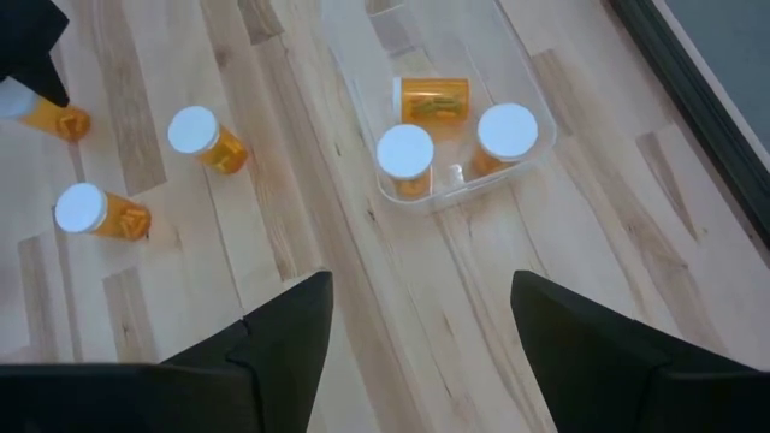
(1) Report the 3D vector pointing from the gripper's fingertips to the pill bottle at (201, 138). Axes: x right, y down, z forward. Units: cm.
Solution: (-17.2, -8.8, 22.9)
